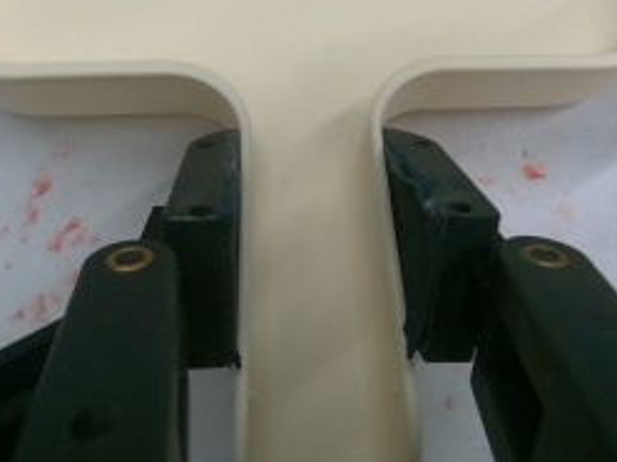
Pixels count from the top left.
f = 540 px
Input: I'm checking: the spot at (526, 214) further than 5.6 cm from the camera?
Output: Yep.
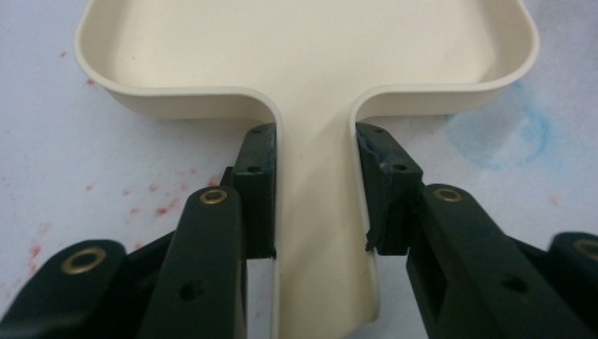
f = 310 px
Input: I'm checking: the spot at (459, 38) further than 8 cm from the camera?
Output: Yep.
